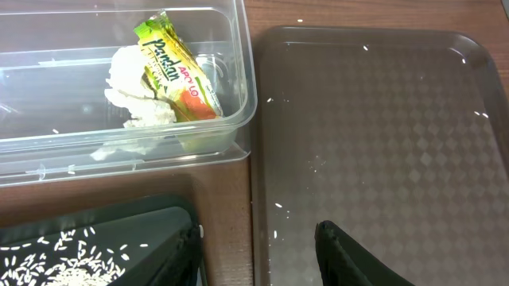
The lateral correction needed for the snack wrapper is to the left.
The dark brown tray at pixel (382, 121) lies roughly 25.0 cm from the fingertips.
The gripper's remaining advance to be level with the snack wrapper is 18.9 cm.
To be aimed dead at the snack wrapper, I should move in my camera view up.
